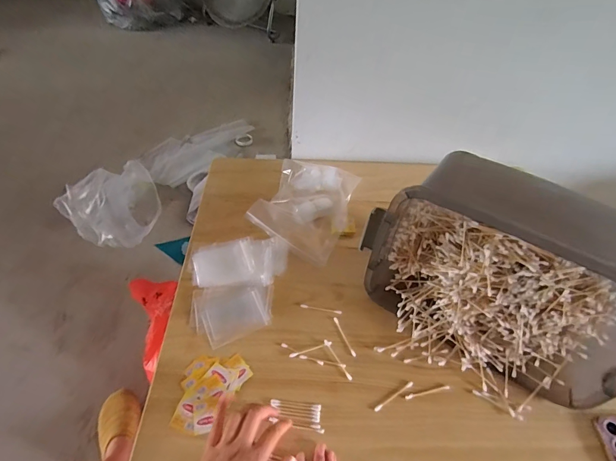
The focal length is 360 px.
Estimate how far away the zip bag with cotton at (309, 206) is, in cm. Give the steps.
Opposite edges: (337, 168), (293, 251)
True span ≈ 19.8 cm
Apparent span = √((337 − 293)² + (251 − 168)²) = 94 px
Depth = focal length × true span / apparent span = 360 × 19.8 / 94 = 75.8 cm
